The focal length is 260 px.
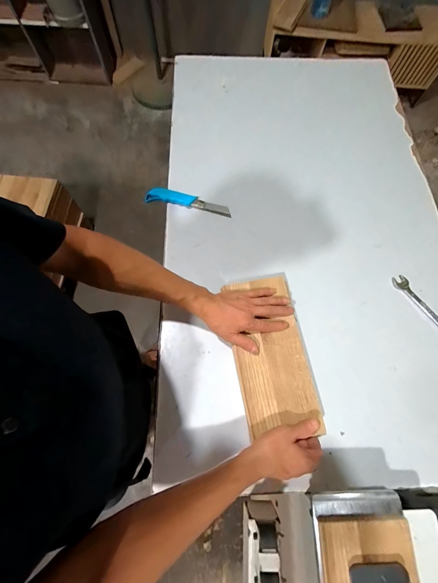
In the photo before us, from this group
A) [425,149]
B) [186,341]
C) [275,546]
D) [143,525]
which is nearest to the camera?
[143,525]

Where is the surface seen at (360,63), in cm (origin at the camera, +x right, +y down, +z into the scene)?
(46.1, -74.4, 84.8)

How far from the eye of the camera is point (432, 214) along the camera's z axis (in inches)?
26.47

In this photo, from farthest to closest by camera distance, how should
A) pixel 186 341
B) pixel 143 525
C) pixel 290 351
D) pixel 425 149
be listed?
pixel 425 149
pixel 186 341
pixel 290 351
pixel 143 525

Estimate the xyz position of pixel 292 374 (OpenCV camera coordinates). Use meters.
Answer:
(0.136, 0.154, 0.487)

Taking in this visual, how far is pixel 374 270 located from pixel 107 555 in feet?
2.250

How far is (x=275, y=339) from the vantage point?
51.1cm

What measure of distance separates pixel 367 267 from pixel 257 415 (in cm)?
43.1

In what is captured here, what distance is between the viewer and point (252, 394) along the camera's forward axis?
475mm

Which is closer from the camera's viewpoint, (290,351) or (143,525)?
(143,525)

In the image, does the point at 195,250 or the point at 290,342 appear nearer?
the point at 290,342

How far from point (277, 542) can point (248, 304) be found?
359 mm

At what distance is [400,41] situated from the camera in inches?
65.88

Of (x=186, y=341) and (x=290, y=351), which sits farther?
(x=186, y=341)

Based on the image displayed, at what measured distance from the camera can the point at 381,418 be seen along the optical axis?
0.515 m

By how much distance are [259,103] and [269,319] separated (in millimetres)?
889

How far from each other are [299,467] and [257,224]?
48.8cm

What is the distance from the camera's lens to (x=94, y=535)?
31.0cm

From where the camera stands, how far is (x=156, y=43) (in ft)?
5.539

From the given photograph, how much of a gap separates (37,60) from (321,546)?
9.213 feet

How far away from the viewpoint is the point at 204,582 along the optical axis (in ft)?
3.728

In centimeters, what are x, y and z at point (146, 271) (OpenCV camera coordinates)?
(-12.0, -3.3, 43.2)

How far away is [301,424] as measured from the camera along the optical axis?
0.434m
